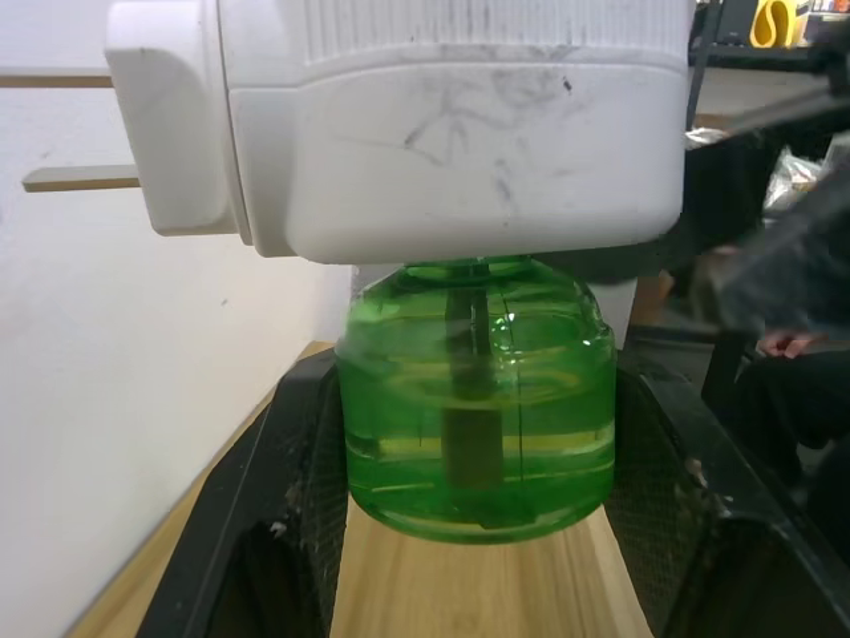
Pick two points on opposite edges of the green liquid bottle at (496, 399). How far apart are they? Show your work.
Physical span: about 3.8 cm
Opposite edges: (342, 409), (614, 393)
Apparent span = sqrt((614 - 342)^2 + (409 - 393)^2) = 272 px
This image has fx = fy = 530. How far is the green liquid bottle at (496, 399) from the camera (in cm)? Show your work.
Depth = focal length * physical span / apparent span = 530 * 3.8 / 272 = 7.4 cm
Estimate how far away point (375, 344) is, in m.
0.07
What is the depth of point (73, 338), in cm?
21.3
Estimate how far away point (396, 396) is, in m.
0.07
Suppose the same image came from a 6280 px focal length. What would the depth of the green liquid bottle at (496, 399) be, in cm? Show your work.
Depth = focal length * physical span / apparent span = 6280 * 3.8 / 272 = 87.7 cm
